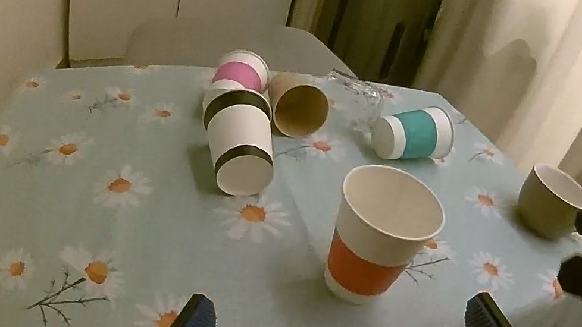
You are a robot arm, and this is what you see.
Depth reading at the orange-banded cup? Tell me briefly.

It's 0.222 metres away.

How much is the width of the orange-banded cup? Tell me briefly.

0.060 metres

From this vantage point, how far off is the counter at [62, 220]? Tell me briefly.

Somewhere near 0.250 metres.

